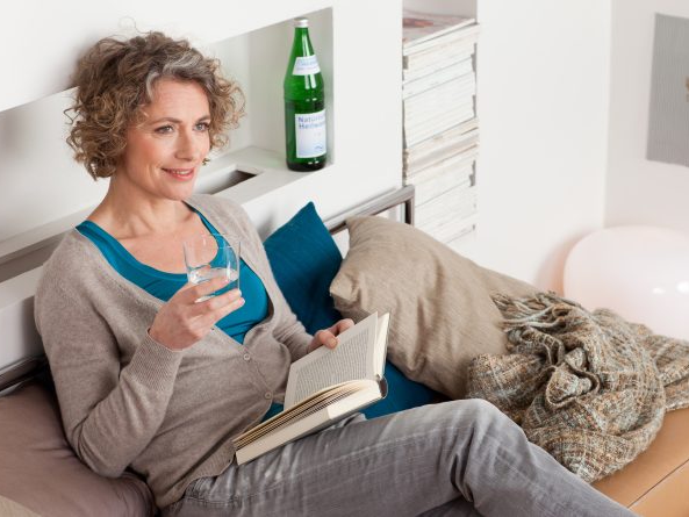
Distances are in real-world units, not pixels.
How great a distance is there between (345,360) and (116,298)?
0.41 m

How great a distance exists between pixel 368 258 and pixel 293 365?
40 cm

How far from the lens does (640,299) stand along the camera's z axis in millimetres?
3471

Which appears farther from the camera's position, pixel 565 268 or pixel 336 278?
pixel 565 268

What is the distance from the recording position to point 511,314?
2.61 metres

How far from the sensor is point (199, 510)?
2.03 m

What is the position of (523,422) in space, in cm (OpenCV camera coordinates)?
(36, 33, 237)

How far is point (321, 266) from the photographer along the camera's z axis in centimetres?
257

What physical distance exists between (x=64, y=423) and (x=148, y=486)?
0.63 ft

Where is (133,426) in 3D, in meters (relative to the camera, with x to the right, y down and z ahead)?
(-0.35, 0.28, 1.95)

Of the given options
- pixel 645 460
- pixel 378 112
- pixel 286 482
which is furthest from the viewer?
pixel 378 112

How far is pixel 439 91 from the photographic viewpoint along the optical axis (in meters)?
3.12

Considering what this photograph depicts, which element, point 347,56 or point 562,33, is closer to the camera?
point 347,56

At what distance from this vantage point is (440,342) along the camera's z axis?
8.11 feet

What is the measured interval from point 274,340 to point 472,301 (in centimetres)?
49

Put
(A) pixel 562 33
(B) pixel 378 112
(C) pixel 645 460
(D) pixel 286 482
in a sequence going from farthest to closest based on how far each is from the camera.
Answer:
(A) pixel 562 33 > (B) pixel 378 112 > (C) pixel 645 460 > (D) pixel 286 482

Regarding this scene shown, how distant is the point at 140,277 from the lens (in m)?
2.08

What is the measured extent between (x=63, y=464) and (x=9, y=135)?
2.21ft

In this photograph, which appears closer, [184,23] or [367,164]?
[184,23]

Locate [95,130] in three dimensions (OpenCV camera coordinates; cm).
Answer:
(-44, -22, 208)

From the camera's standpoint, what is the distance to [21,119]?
7.57 ft

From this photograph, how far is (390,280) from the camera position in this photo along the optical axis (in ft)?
8.15

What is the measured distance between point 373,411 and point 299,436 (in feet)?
1.39
